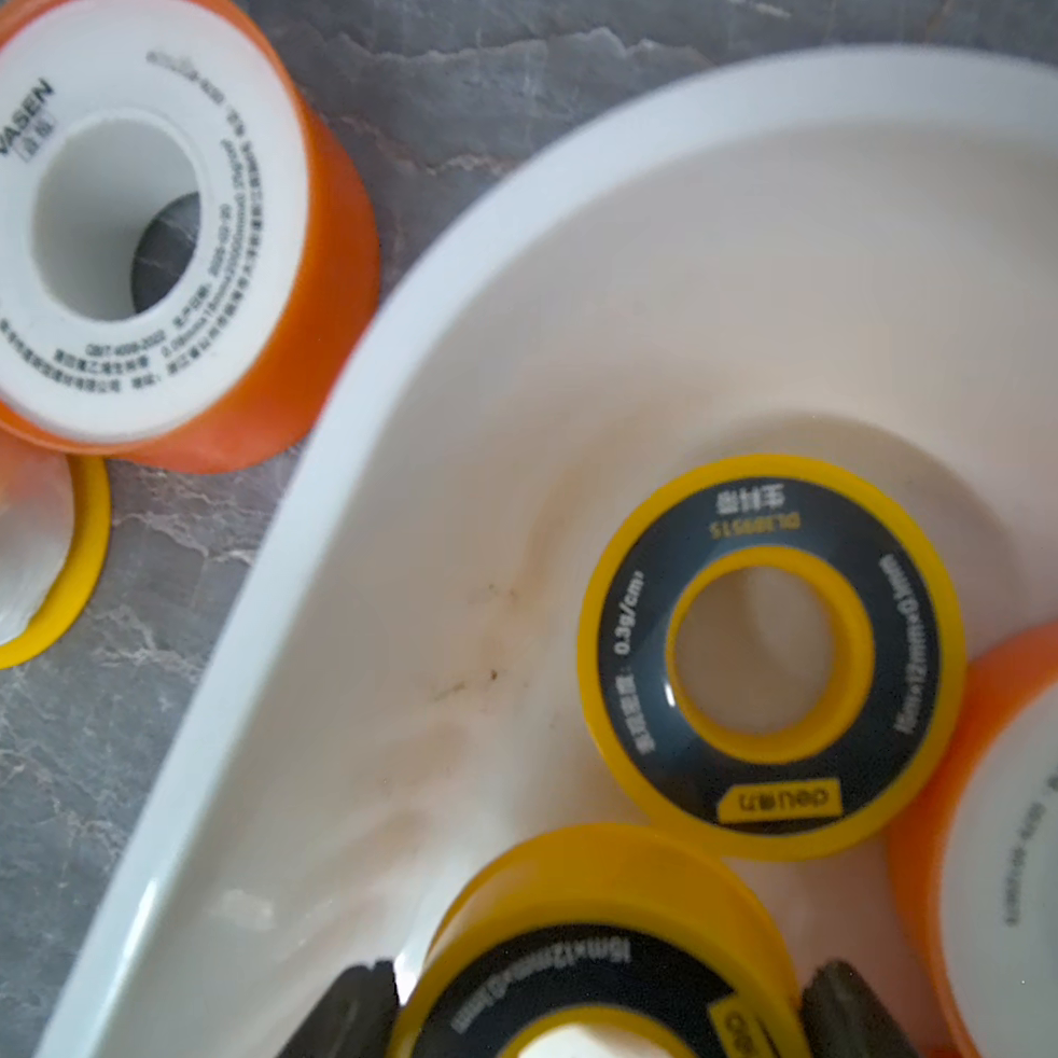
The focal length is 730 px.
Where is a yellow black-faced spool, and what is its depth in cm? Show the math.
Position in the image: (606, 927)
Edges: (394, 1031), (801, 1031)
Apparent size = 801 - 394 = 407 px
Actual size ≈ 4.6 cm
Distance = focal length * actual size / apparent size = 730 * 4.6 / 407 = 8.3 cm
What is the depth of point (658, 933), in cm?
8.2
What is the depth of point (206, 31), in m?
0.113
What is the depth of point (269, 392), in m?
0.117
